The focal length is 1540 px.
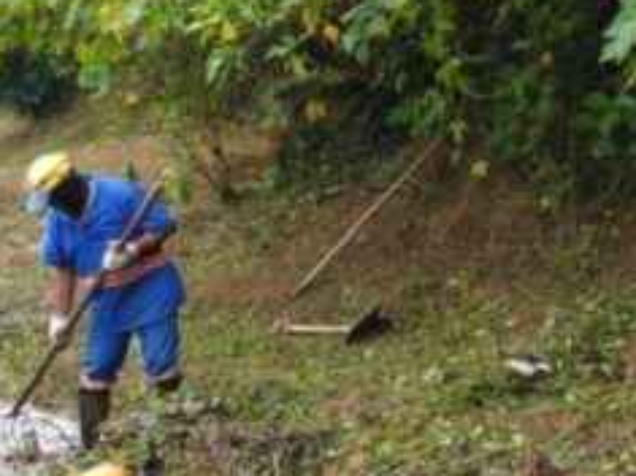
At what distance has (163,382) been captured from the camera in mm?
8072

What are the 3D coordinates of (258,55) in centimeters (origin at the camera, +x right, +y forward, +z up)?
(-40, 1088, 127)

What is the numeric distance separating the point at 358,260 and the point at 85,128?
9.37m

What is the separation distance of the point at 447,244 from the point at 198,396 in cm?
238

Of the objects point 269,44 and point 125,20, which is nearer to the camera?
point 125,20

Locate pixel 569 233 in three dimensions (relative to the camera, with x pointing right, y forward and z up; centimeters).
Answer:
(156, 949, 3)

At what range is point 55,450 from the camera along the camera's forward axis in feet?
27.8

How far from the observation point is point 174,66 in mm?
12079

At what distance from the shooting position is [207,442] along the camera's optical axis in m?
7.48

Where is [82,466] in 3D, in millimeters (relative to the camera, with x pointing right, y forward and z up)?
(-1140, 7700, -1122)

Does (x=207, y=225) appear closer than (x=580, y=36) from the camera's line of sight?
No

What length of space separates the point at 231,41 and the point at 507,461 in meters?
2.66

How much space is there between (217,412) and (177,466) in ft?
2.10

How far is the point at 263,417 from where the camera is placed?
824cm

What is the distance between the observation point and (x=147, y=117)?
14737 millimetres

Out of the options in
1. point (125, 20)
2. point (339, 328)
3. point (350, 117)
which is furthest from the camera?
point (350, 117)

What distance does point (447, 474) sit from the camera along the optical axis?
277 inches

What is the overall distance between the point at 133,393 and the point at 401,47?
2.87m

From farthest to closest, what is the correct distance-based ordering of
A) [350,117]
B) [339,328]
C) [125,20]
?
[350,117] → [339,328] → [125,20]

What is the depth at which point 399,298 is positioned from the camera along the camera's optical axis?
9891 millimetres

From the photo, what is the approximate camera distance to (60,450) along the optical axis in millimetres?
8415

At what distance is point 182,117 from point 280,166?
2.89 ft

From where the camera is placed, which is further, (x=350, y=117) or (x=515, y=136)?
(x=350, y=117)
